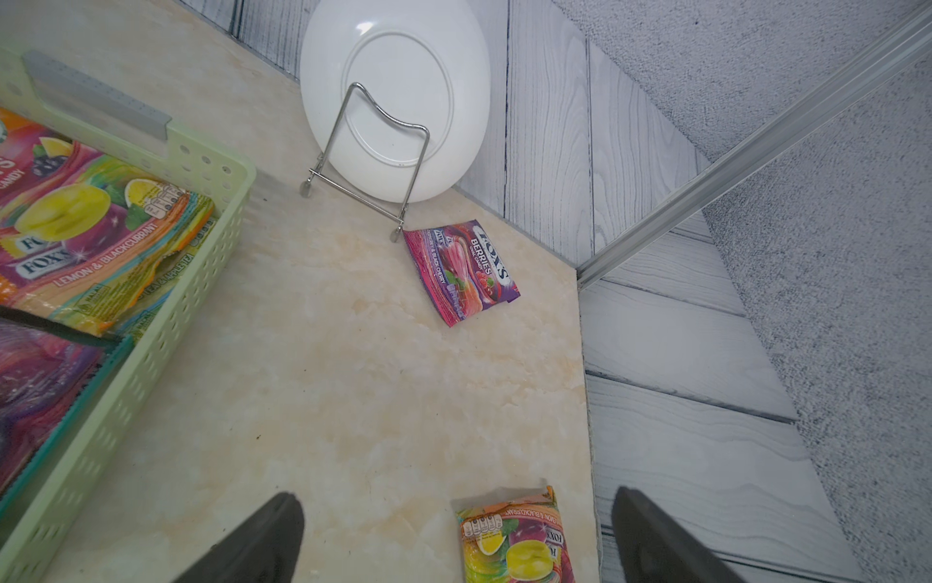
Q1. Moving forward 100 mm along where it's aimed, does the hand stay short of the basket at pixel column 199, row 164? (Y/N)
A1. Y

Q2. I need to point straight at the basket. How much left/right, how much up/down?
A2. 217 mm left, 69 mm up

